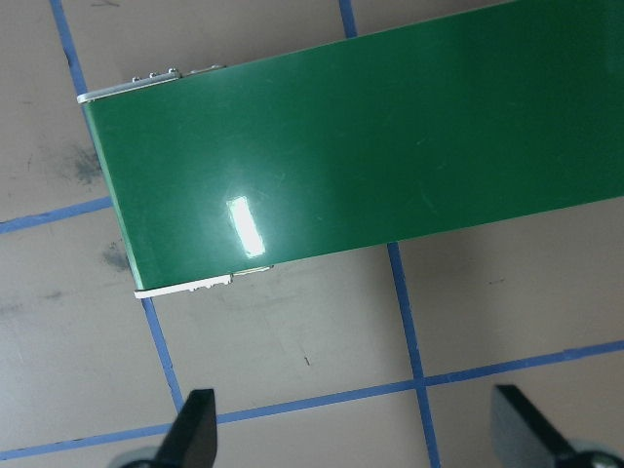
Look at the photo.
Q1. Which is farther out, the spot at (80, 324) or the spot at (289, 227)?
A1. the spot at (80, 324)

Q2. Which is farther out, the spot at (406, 175) or the spot at (306, 314)?
A2. the spot at (306, 314)

Q3. Which is farther out, the spot at (283, 39) or the spot at (415, 416)?
A3. the spot at (415, 416)

Q4. If I drew a straight line from the spot at (80, 324) to the spot at (283, 39), how long would it be? I need it in millimeters.
A4. 333 millimetres

Q5. i need the depth for the spot at (182, 272)
I need it in millimeters.
A5. 355 millimetres

Q6. what's the real distance the spot at (406, 175) to the spot at (182, 272)
I need it in millimeters.
A6. 188 millimetres

